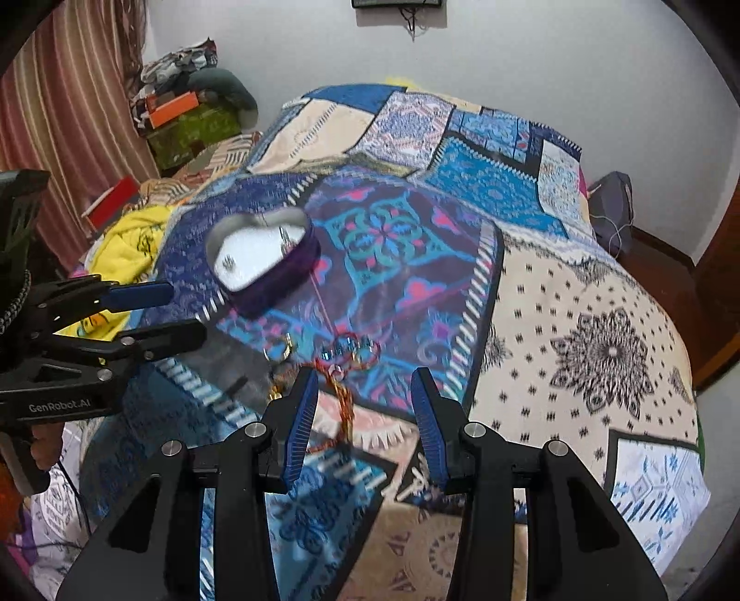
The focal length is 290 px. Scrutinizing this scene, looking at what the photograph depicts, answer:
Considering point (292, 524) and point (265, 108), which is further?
point (265, 108)

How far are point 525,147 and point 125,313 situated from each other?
0.875 m

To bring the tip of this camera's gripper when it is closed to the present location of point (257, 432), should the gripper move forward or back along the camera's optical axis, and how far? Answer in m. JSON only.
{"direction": "back", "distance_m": 0.054}

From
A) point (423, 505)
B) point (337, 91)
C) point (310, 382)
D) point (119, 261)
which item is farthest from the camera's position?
point (337, 91)

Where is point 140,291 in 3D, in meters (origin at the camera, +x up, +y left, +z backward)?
(0.010, 0.153, -0.155)

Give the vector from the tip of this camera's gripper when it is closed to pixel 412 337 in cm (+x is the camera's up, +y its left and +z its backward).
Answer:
(1.3, -3.7, -7.8)

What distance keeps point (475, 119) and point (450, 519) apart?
725 millimetres

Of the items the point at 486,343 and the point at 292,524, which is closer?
the point at 292,524

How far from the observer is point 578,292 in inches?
8.04

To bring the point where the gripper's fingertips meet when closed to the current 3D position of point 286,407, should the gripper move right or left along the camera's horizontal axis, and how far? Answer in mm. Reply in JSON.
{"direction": "left", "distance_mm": 26}

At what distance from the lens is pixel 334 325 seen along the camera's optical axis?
0.705 feet

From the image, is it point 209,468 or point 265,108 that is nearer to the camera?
point 209,468

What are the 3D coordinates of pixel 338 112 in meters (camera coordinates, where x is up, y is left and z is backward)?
(0.456, 0.053, -0.560)

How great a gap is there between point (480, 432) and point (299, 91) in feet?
5.621

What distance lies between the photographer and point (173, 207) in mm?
484

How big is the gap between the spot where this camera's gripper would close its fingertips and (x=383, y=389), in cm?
6.0

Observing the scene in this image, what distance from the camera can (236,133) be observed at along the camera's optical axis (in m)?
1.451

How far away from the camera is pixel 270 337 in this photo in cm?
20.7

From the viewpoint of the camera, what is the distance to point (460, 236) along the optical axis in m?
0.244

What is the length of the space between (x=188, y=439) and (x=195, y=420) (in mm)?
15

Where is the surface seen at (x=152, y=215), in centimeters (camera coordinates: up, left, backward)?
(18.6, 42.7, -45.1)

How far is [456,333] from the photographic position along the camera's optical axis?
20.6cm

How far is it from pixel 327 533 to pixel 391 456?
6.3cm

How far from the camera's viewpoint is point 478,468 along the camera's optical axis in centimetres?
6.1

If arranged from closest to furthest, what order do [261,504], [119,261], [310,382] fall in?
1. [261,504]
2. [310,382]
3. [119,261]

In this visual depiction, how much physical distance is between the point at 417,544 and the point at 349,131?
677mm

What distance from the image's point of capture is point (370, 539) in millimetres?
120
